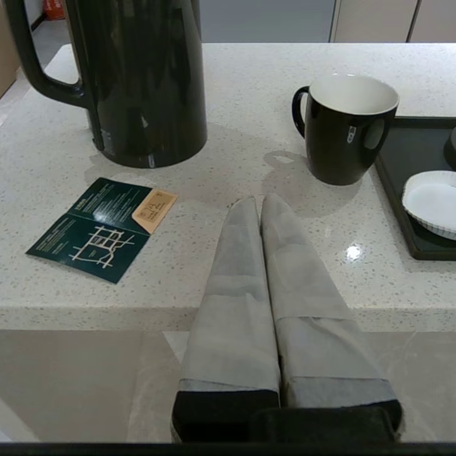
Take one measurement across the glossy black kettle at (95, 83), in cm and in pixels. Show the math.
Real size ≈ 18.1 cm
Edge pixels: (31, 83), (202, 83)
Size in the image = 202 - 31 = 171 px
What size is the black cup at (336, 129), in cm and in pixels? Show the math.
Real size ≈ 12.0 cm
Edge pixels: (320, 179), (354, 75)
Size in the image = √((354 - 320)² + (179 - 75)²) = 109 px
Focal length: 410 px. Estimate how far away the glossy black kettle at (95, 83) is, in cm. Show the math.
Distance = focal length · real size / size in the image = 410 · 18.1 / 171 = 43.4 cm
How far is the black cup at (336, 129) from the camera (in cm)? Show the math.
Distance = focal length · real size / size in the image = 410 · 12.0 / 109 = 45.1 cm
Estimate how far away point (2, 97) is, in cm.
246.4
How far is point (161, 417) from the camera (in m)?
1.088
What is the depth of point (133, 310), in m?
0.348
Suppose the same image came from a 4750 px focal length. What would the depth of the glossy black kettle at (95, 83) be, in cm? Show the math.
Distance = focal length · real size / size in the image = 4750 · 18.1 / 171 = 502.8 cm
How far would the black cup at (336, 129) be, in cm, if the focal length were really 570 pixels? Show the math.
Distance = focal length · real size / size in the image = 570 · 12.0 / 109 = 62.8 cm
